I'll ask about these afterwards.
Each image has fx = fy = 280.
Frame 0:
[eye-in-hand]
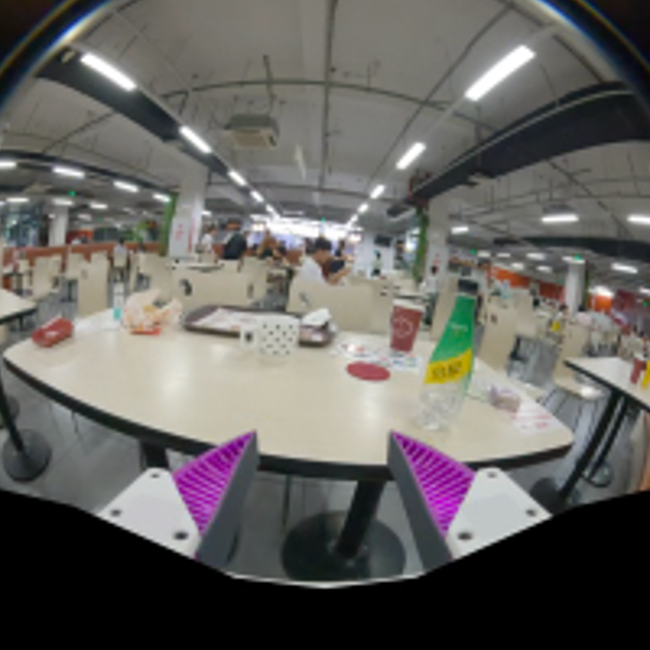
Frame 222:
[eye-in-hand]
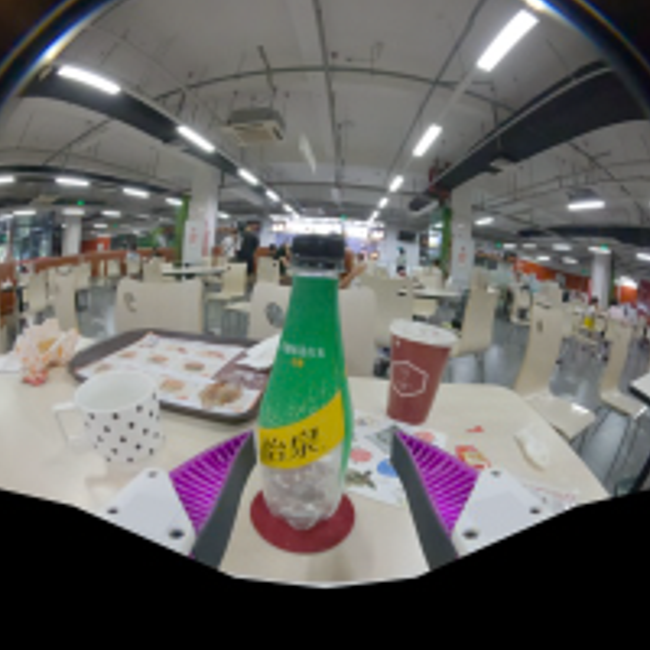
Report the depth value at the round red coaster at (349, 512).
about 0.20 m
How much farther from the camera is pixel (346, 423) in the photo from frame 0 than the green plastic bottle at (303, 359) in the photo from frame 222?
0.23 m
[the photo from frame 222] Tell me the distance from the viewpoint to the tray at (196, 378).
about 0.42 m
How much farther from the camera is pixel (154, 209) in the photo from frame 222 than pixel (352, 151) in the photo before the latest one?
1.48 m
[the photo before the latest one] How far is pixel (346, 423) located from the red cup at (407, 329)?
about 0.41 m
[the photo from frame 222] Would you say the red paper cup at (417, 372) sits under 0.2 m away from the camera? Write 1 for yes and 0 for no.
0
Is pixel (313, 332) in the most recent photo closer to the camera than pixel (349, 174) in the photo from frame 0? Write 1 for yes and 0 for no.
1
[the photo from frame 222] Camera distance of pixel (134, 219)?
about 6.23 m
